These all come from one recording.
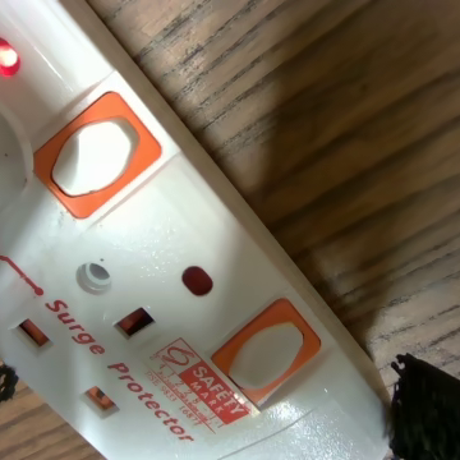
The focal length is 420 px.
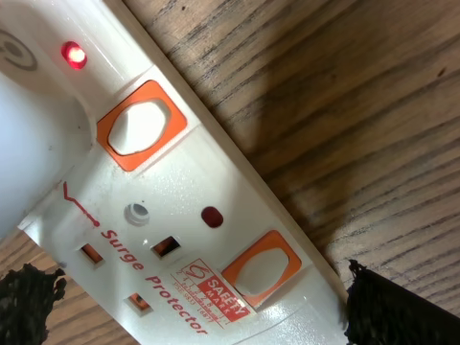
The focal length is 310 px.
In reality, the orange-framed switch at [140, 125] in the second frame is 2 cm wide.
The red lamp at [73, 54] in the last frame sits 8 cm from the camera.
